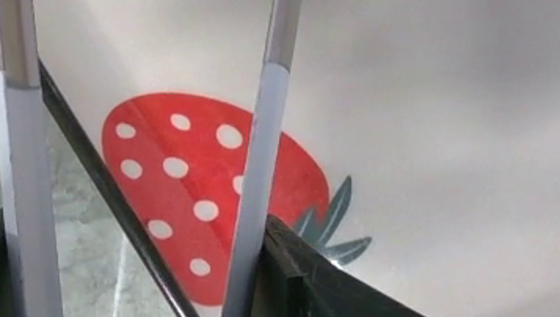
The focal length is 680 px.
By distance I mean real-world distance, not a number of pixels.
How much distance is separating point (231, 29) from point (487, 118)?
7.4 centimetres

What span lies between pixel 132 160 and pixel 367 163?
0.070 m

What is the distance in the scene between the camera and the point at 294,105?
0.201 m

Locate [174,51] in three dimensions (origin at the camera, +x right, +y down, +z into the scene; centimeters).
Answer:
(-3.2, -3.2, 20.2)

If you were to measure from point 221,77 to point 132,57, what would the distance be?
2.9 centimetres

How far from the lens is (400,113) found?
7.73 inches

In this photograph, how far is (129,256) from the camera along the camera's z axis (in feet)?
0.751

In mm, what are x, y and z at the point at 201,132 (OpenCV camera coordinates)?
(-25, -8, 208)

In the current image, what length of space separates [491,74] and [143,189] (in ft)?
0.340

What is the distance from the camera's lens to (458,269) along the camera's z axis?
0.206 meters

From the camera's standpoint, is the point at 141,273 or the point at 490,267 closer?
the point at 490,267

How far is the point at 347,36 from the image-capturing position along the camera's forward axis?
0.193 m

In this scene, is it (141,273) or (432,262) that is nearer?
(432,262)

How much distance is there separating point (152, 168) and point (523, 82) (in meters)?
0.106

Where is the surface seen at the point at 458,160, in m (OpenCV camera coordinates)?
(0.048, 0.000, 0.197)

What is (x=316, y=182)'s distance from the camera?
8.11 inches

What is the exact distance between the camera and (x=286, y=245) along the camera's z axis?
11.9 centimetres

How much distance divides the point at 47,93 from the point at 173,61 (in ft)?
0.132

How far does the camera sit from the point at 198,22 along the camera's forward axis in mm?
198

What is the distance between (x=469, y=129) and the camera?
194 mm

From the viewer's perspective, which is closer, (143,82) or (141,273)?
(143,82)
